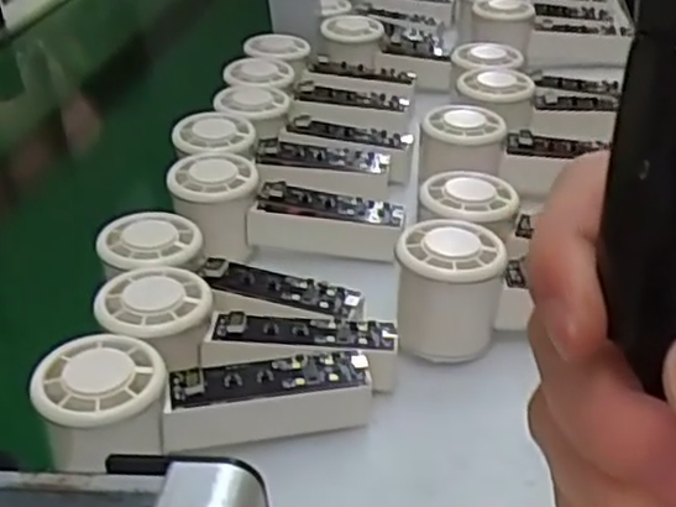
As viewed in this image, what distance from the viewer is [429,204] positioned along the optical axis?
47.9 cm

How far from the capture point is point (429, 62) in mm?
769

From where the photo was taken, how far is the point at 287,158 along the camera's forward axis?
1.974 ft

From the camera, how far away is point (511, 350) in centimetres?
45.0

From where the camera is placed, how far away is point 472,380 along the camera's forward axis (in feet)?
1.421

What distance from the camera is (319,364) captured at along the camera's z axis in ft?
1.333

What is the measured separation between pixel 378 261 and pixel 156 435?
0.670 feet

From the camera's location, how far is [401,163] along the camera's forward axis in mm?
629

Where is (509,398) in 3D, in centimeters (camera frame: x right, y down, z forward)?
(8.3, 7.0, 41.4)

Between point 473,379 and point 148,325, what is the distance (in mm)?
163

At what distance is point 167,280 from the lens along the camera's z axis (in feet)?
1.434

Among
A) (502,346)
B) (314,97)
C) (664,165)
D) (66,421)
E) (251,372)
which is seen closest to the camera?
(664,165)

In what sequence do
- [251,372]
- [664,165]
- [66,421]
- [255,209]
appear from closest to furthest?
[664,165] < [66,421] < [251,372] < [255,209]

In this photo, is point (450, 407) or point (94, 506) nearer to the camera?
point (94, 506)

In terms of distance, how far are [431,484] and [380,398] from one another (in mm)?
60

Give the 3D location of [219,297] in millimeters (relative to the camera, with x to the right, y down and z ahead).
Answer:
(-63, 23, 452)

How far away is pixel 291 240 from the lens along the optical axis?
1.806ft

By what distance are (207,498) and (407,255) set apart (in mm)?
251

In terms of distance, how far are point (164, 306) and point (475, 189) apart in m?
0.186

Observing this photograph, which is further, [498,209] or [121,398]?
[498,209]

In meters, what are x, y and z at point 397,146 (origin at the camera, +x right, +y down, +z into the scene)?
(0.044, -0.079, 0.629)

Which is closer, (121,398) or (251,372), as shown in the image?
(121,398)
